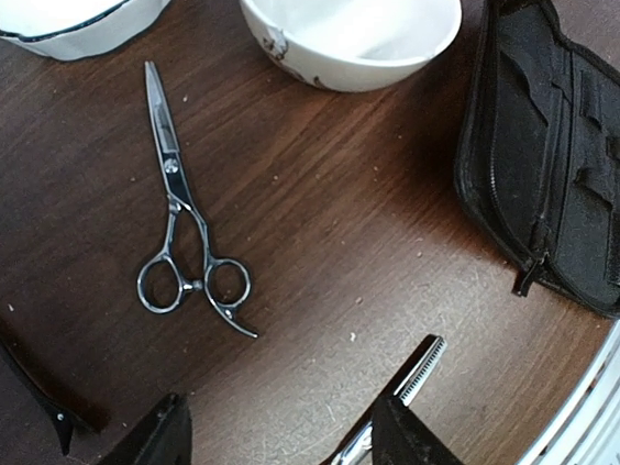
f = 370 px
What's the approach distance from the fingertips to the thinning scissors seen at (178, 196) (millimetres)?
114
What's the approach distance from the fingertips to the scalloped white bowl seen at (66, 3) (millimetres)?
183
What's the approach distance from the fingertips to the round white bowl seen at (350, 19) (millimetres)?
178
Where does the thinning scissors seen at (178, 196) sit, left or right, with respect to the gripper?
left
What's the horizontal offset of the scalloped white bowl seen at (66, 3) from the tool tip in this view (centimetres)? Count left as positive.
15.3
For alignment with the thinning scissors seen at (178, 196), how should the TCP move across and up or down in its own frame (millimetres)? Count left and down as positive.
[54, -22]
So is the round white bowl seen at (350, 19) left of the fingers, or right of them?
right
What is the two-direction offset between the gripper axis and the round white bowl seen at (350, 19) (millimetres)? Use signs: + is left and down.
[-43, -119]
